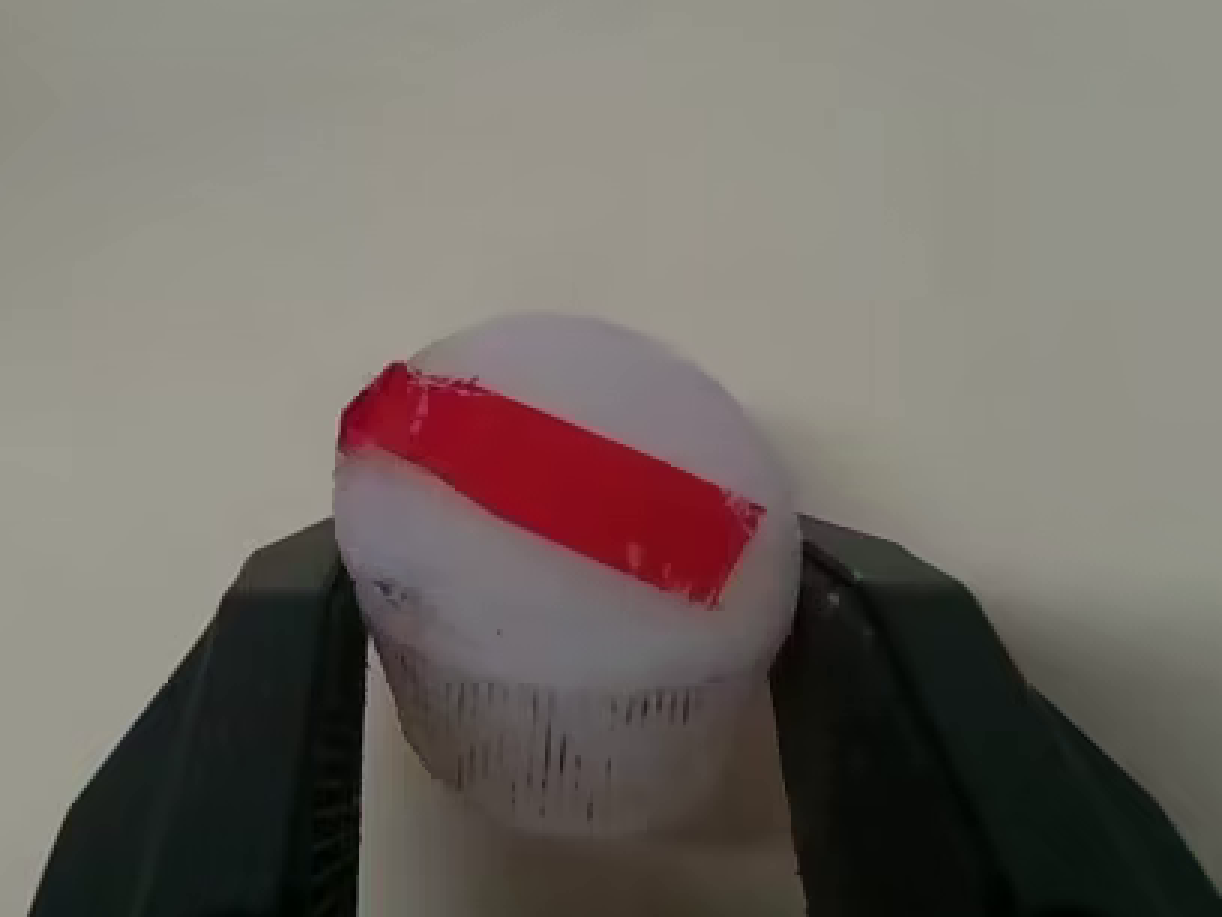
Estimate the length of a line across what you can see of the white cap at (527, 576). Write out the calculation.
Physical size ≈ 3.0 cm
Endpoints: (351, 576), (798, 576)
Apparent size = 798 - 351 = 447 px
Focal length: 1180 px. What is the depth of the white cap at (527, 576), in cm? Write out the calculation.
Depth = focal length × physical size / apparent size = 1180 × 3.0 / 447 = 7.9 cm
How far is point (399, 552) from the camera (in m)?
0.08
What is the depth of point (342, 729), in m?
0.07
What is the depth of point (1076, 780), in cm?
6.3
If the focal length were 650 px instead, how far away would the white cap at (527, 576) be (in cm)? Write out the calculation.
Depth = focal length × physical size / apparent size = 650 × 3.0 / 447 = 4.4 cm
